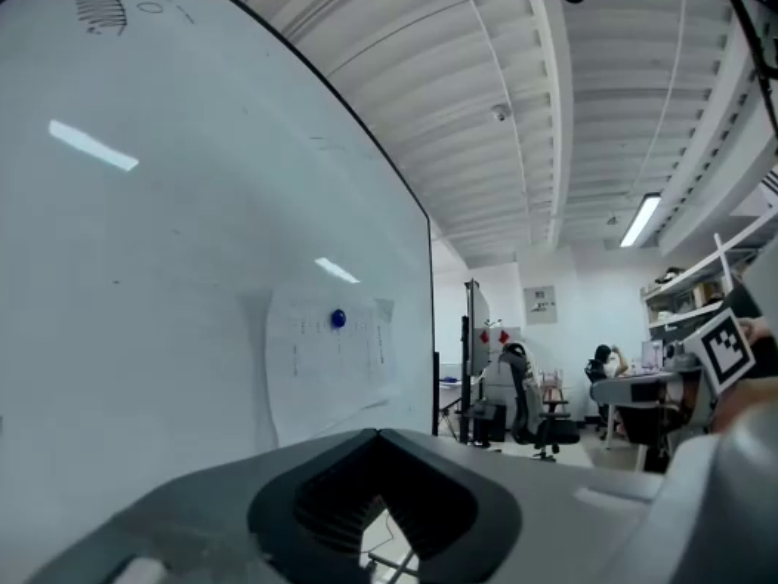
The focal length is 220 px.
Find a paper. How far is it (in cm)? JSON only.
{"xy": [326, 371], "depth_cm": 30.9}
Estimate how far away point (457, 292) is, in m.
3.279
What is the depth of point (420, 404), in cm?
62.3
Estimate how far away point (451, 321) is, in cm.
322.6
